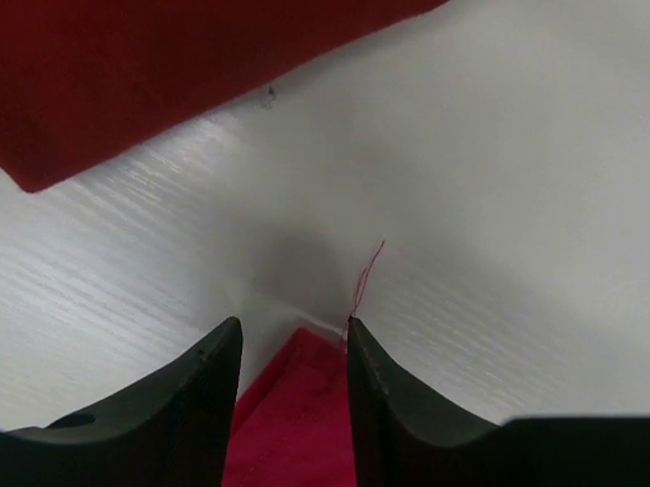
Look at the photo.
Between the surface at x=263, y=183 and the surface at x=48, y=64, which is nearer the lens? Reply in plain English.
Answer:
Of the surface at x=48, y=64 and the surface at x=263, y=183, the shallower in depth is the surface at x=48, y=64.
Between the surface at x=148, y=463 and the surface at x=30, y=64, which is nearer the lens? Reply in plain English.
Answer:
Of the surface at x=30, y=64 and the surface at x=148, y=463, the shallower in depth is the surface at x=148, y=463.
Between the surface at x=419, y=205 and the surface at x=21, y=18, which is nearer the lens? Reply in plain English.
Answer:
Of the surface at x=21, y=18 and the surface at x=419, y=205, the shallower in depth is the surface at x=21, y=18.
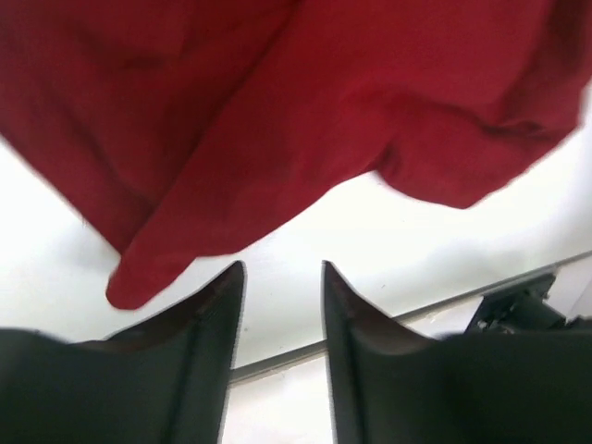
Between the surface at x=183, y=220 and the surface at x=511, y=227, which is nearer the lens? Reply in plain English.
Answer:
Of the surface at x=511, y=227 and the surface at x=183, y=220, the shallower in depth is the surface at x=183, y=220.
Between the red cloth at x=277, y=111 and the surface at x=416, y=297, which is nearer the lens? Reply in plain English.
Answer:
Of the surface at x=416, y=297 and the red cloth at x=277, y=111, the shallower in depth is the red cloth at x=277, y=111.
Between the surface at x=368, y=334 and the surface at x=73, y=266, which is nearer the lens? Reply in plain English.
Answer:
Of the surface at x=73, y=266 and the surface at x=368, y=334, the shallower in depth is the surface at x=368, y=334.
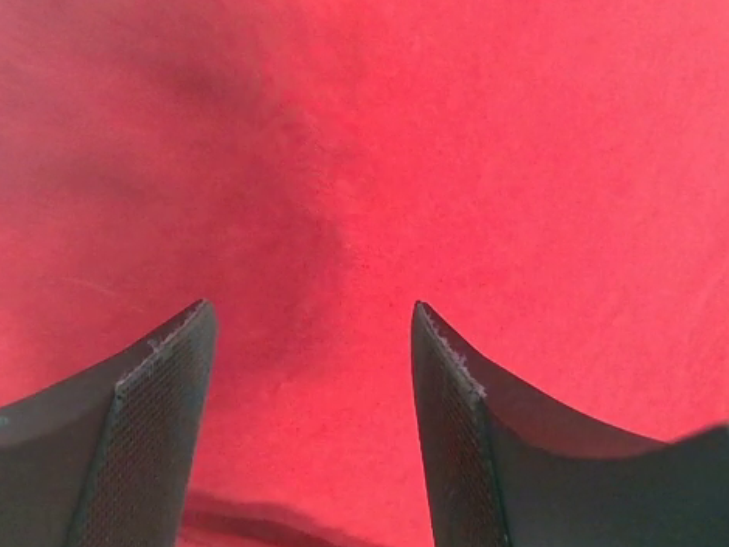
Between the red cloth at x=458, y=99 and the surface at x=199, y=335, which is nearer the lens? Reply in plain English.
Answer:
Of the surface at x=199, y=335 and the red cloth at x=458, y=99, the shallower in depth is the surface at x=199, y=335.
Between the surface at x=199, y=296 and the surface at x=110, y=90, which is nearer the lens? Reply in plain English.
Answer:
Of the surface at x=110, y=90 and the surface at x=199, y=296, the shallower in depth is the surface at x=110, y=90.
